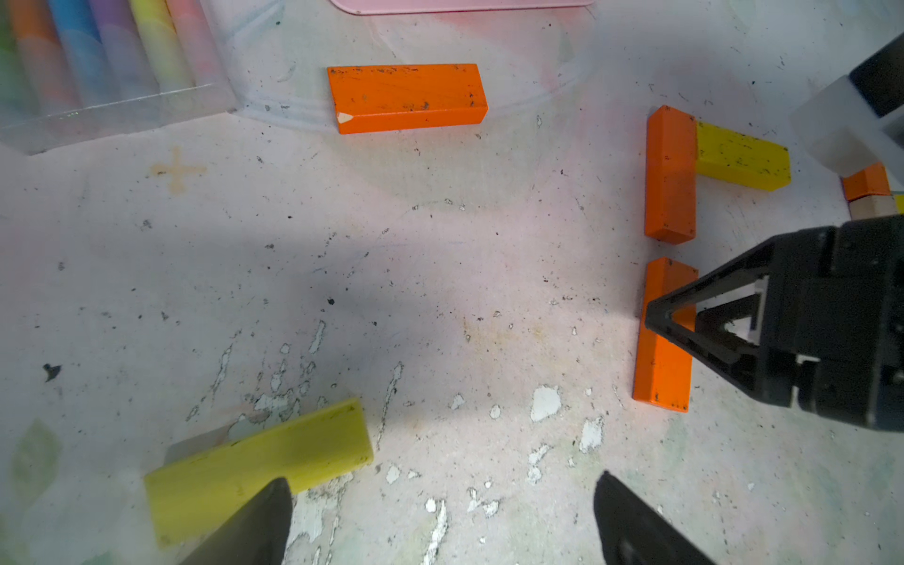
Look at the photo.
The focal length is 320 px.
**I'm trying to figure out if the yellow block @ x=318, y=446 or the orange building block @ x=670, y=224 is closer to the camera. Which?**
The closer one is the yellow block.

